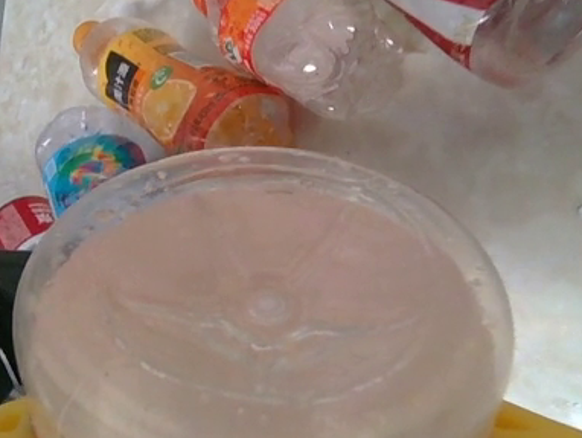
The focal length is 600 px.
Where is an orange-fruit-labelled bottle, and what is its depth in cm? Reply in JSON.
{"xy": [197, 106], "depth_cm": 30.9}
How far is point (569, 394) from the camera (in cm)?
22.8
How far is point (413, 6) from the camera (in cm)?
22.2
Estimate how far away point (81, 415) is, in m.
0.061
